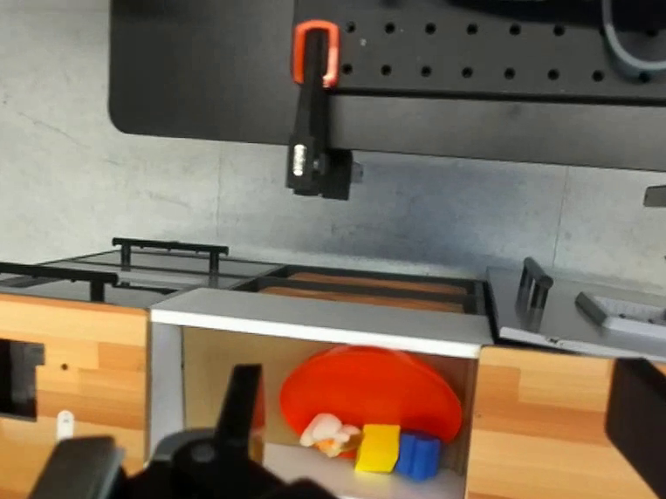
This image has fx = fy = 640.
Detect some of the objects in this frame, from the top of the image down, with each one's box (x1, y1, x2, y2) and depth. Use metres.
black orange clamp: [286, 20, 353, 200]; 0.440 m
red plate: [279, 346, 463, 442]; 0.659 m
white and orange toy: [299, 413, 361, 457]; 0.680 m
yellow block: [355, 424, 400, 473]; 0.680 m
blue block: [394, 433, 441, 482]; 0.658 m

